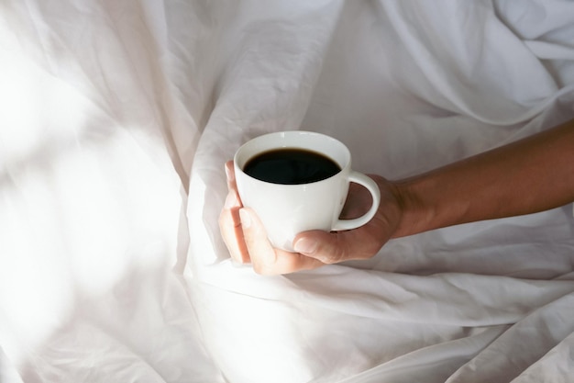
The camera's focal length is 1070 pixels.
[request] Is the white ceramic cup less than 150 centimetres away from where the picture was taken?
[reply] Yes
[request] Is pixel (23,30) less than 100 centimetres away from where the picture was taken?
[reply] Yes
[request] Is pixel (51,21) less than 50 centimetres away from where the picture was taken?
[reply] No
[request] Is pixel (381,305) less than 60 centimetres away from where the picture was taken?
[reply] No
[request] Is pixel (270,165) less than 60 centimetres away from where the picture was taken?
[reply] No
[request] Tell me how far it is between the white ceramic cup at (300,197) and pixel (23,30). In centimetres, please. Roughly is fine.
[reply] Estimated: 26 centimetres.
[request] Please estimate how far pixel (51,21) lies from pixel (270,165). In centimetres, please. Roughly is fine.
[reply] Roughly 21 centimetres in a straight line.
